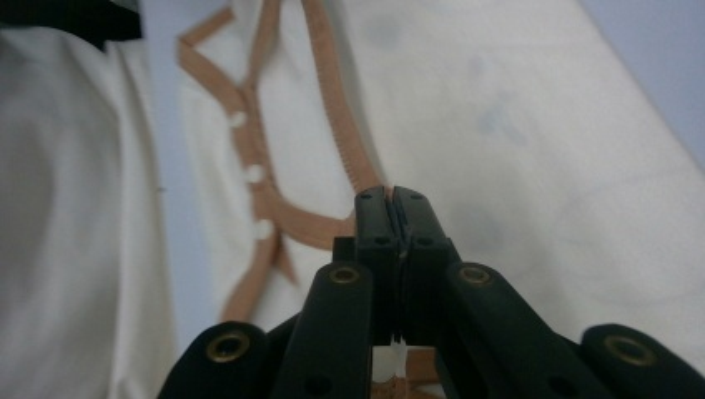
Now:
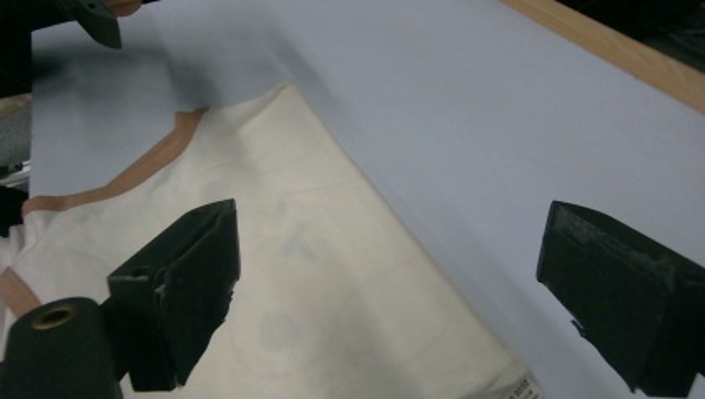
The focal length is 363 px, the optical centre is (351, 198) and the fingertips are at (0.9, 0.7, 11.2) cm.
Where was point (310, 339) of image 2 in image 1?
[517, 247]
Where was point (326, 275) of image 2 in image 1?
[540, 168]
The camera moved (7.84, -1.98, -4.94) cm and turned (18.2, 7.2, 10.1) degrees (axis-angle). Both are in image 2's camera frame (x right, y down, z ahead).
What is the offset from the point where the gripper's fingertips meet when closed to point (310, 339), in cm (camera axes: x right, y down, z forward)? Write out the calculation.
Match in image 1: (517, 247)
Lens distortion: small
Corrected for the turn = (517, 247) rotated by (-18.2, -7.2, -10.1) degrees = (492, 339)
Shift in x = 492 - 310 = 182 px
Pixels from centre = 492 - 351 = 141 px
Depth = (focal length * move right - pixels from centre * move ahead) / shift = (363 * 7.84 - 141 * (-4.94)) / 182 = (2845.92 - (-696.54)) / 182 = 3542.46 / 182 = 19.5 cm
Right of the camera = (x - centre x) * depth / focal length = (310 - 351) * 19.5 / 363 = -2.2 cm
Down from the camera = (y - centre y) * depth / focal length = (339 - 198) * 19.5 / 363 = 7.6 cm
Offset = (right, down, depth) - fingertips = (-2.2, 7.6, 19.5) - (0.9, 0.7, 11.2) = (-3.1, 6.9, 8.3) cm
If I closed now, would that point be between the fingertips? no
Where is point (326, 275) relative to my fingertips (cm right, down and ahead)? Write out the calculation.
Match in image 1: (540, 168)
Lens distortion: small
Corrected for the turn = (540, 168) rotated by (-18.2, -7.2, -10.1) degrees = (489, 255)
Shift in x = 489 - 326 = 163 px
Pixels from centre = 489 - 351 = 138 px
Depth = (focal length * move right - pixels from centre * move ahead) / shift = (363 * 7.84 - 138 * (-4.94)) / 163 = (2845.92 - (-681.72)) / 163 = 3527.64 / 163 = 21.6 cm
Right of the camera = (x - centre x) * depth / focal length = (326 - 351) * 21.6 / 363 = -1.5 cm
Down from the camera = (y - centre y) * depth / focal length = (275 - 198) * 21.6 / 363 = 4.6 cm
Offset = (right, down, depth) - fingertips = (-1.5, 4.6, 21.6) - (0.9, 0.7, 11.2) = (-2.4, 3.9, 10.4) cm
If I closed now, would that point be between the fingertips? no
